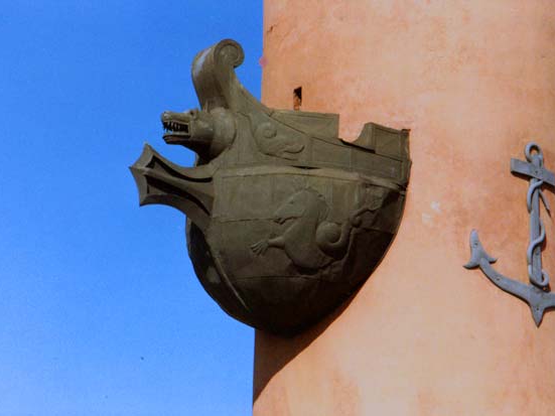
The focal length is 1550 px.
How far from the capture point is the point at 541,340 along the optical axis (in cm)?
1230

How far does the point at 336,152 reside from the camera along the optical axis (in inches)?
479

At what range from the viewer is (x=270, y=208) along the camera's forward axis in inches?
467

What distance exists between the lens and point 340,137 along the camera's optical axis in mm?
12514

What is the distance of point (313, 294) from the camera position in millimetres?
12070

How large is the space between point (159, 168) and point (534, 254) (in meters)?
3.11

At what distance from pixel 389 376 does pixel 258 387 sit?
5.07 ft

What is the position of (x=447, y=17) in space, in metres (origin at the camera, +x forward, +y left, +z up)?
(12.68, -1.39, 1.56)

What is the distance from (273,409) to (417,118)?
2.66 meters

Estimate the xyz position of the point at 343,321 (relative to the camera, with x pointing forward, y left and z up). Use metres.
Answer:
(12.29, -0.53, -0.90)

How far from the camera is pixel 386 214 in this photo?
12.2m

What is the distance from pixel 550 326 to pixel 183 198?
10.3 ft

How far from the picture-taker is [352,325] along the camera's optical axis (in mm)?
12233

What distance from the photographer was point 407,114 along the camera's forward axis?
41.0 ft

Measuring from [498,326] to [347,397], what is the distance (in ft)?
4.28

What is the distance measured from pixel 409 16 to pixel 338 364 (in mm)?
2903

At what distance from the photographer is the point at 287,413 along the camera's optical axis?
41.2 feet

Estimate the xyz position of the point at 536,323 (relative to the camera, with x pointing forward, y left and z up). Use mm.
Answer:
(12300, -2055, -920)
